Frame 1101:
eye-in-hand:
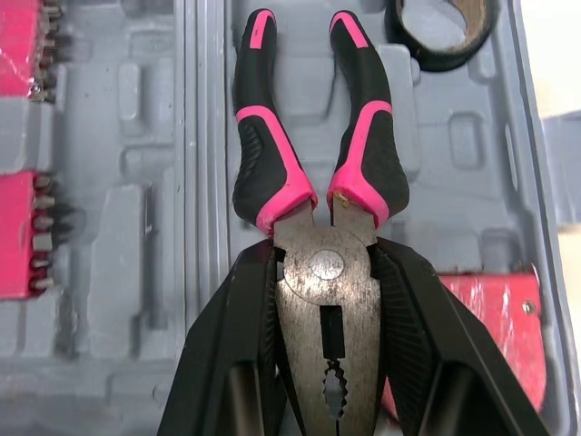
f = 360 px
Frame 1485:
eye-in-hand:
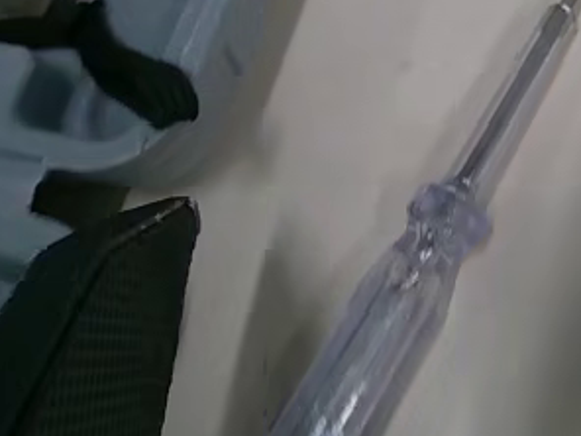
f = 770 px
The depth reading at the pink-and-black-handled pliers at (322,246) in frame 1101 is 0.08 m.
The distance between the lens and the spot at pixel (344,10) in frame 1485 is 0.14 m.
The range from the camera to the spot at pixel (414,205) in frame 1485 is 0.12 m.
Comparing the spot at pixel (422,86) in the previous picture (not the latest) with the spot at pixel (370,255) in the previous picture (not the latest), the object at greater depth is the spot at pixel (422,86) in the previous picture (not the latest).
